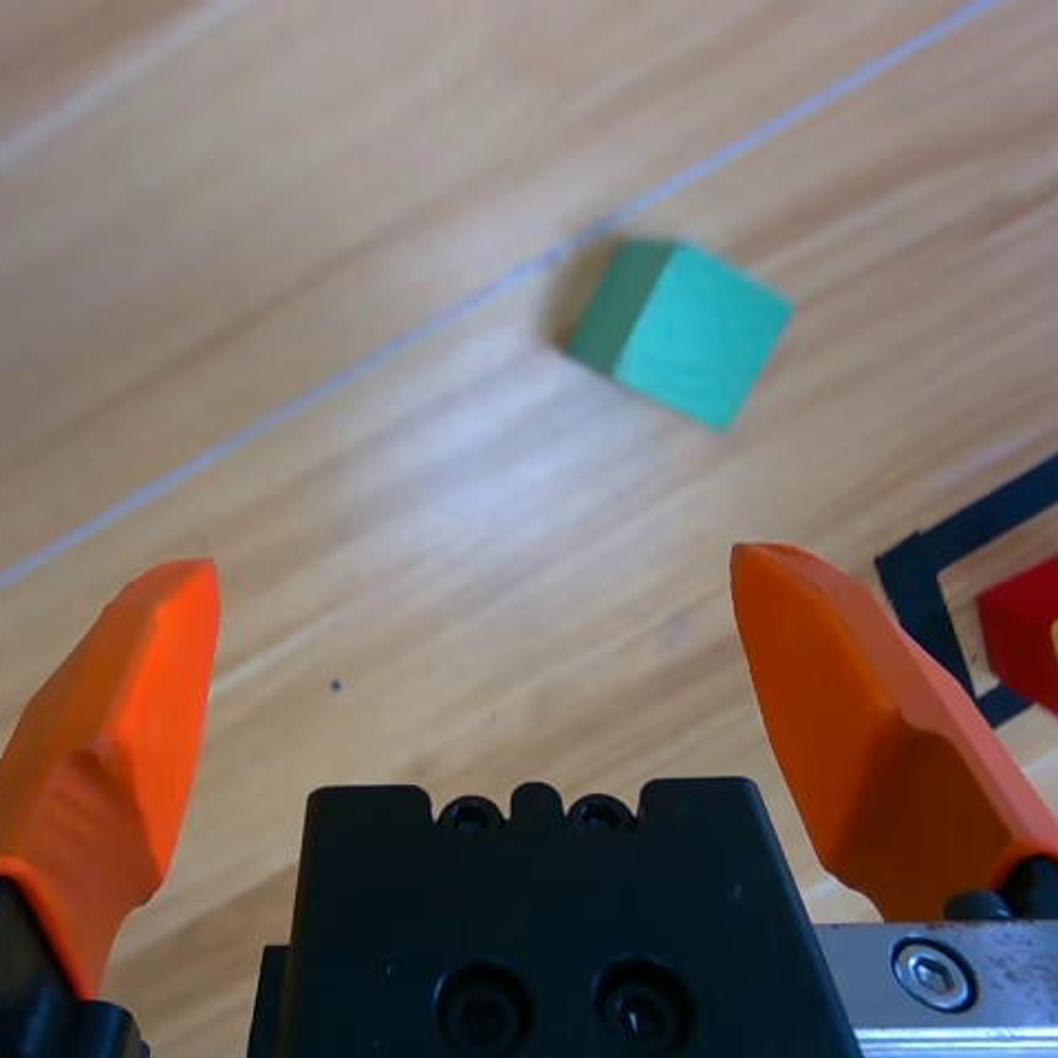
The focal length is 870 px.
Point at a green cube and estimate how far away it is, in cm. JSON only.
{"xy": [682, 329], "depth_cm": 23.4}
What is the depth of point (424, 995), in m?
0.063
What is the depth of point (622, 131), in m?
0.253
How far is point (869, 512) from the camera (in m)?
0.308
